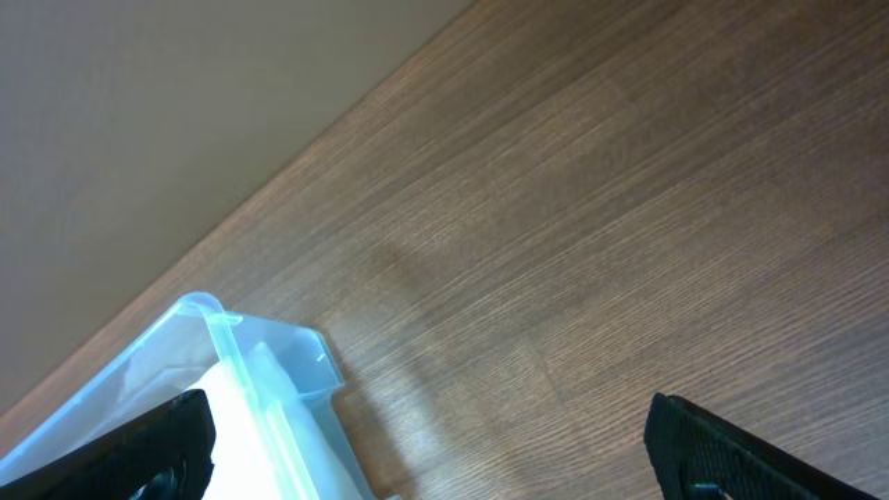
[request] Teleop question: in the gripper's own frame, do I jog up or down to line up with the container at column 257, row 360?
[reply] down
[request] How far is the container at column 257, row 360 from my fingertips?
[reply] approx 25.1 cm
